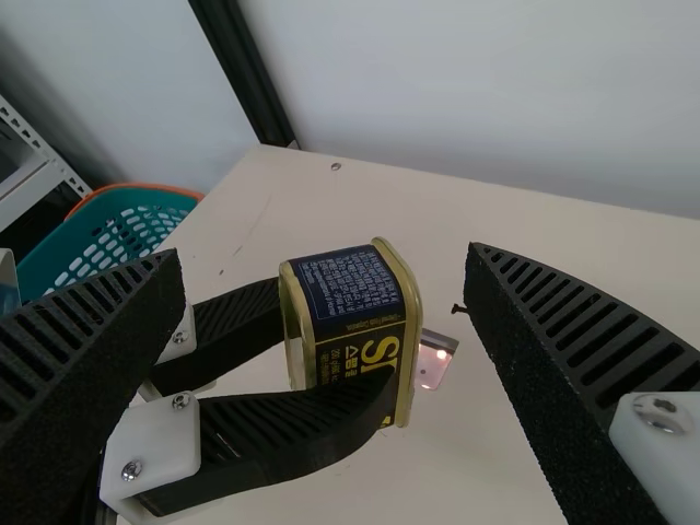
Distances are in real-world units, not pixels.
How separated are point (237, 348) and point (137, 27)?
0.717 m

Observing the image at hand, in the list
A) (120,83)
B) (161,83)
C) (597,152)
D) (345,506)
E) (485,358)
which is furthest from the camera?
(120,83)

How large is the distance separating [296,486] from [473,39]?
1.442 feet

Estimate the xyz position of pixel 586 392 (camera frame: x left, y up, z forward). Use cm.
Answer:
(-3.8, -2.1, 6.9)

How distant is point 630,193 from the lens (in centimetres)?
44.8

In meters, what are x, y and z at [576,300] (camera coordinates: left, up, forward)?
(-0.046, -0.008, 0.087)

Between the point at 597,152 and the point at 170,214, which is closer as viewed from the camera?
the point at 597,152

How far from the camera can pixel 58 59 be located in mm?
959

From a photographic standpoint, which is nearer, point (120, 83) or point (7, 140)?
point (120, 83)

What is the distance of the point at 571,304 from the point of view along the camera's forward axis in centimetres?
8.7

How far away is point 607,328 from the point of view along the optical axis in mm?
78

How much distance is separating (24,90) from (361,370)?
1523mm

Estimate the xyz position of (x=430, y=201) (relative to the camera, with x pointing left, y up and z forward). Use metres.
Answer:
(-0.092, 0.070, 0.499)

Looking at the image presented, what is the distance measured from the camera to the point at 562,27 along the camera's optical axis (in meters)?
0.369

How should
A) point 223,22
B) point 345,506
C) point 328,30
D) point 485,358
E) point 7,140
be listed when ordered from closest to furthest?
point 345,506 → point 485,358 → point 328,30 → point 223,22 → point 7,140

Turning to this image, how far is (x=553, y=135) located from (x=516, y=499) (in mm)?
351

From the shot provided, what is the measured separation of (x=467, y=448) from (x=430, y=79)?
381 millimetres

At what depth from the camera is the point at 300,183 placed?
58.6 centimetres

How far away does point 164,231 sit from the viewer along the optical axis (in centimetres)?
97.0

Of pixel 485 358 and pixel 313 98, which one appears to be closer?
pixel 485 358

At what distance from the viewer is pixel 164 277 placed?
10.9cm

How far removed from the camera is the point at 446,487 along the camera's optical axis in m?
0.315

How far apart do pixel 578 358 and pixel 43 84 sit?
4.733 ft
